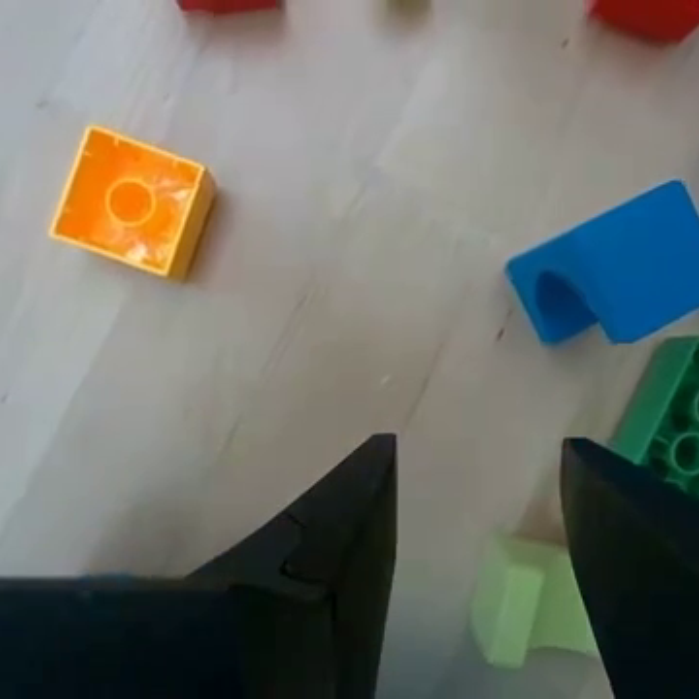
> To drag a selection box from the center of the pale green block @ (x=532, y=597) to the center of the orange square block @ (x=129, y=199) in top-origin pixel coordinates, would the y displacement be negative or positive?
Negative.
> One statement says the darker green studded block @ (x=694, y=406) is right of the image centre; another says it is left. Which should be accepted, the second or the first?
The first.
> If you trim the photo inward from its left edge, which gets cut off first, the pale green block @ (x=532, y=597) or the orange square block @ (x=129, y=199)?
The orange square block.
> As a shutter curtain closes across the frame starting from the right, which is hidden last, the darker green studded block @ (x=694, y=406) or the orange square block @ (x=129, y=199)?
The orange square block.
